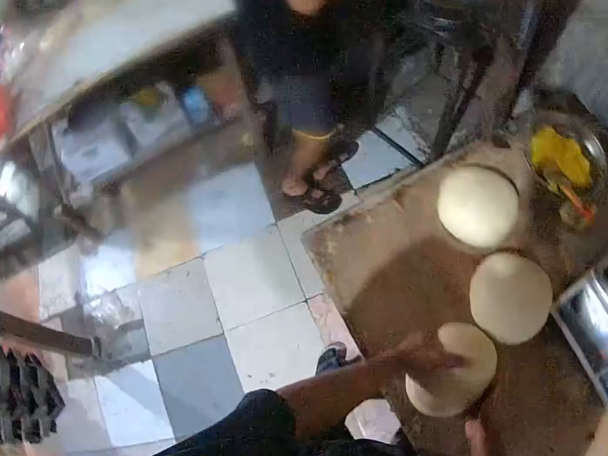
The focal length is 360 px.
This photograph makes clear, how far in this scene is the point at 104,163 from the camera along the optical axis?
5.166ft

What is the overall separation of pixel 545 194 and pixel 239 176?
4.524 ft

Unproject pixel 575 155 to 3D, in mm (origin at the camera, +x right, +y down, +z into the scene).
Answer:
(651, -166, 680)

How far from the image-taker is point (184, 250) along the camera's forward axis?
1691mm

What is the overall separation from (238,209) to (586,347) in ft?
4.885

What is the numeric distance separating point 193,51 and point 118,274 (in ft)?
3.755

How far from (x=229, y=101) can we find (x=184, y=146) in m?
0.312

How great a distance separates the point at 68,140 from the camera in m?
1.425

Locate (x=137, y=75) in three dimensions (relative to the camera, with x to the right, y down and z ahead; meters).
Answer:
(-0.720, -0.640, 1.338)

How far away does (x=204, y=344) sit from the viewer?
1.518m

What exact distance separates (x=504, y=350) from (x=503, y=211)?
29.9cm

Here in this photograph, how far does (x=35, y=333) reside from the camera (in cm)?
158.7

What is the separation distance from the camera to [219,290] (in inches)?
62.59

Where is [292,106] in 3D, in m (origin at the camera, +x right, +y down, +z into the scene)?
(-0.056, -0.566, 1.628)

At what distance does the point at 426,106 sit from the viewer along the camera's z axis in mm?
1661

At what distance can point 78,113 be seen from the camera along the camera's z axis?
54.69 inches

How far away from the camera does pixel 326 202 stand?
1666 millimetres

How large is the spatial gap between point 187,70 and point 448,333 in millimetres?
1451
